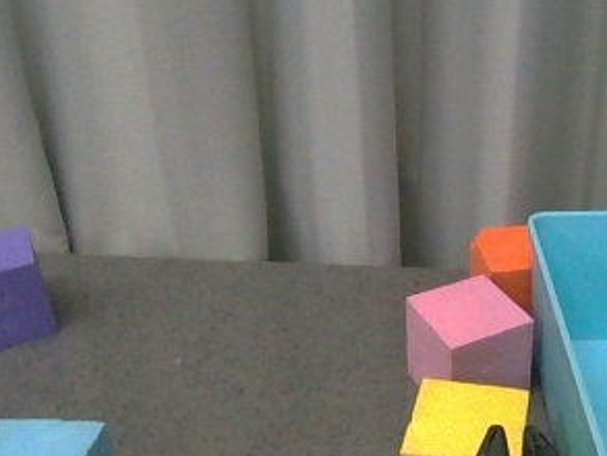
Work out which of point column 127, row 303 and point column 463, row 345 is closer to the camera.
Answer:
point column 463, row 345
the depth at point column 96, row 44? Report lengths in millimeters.
Answer:
643
Compute the depth of point column 355, row 253 in camera coordinates. Report lengths in millimeters.
Answer:
678
From where this photo was taken, how far away is point column 127, row 338? Report lengths in millimeters.
Answer:
612
Point column 322, row 226 is how far from the camera? Report lengths in millimeters.
Answer:
684
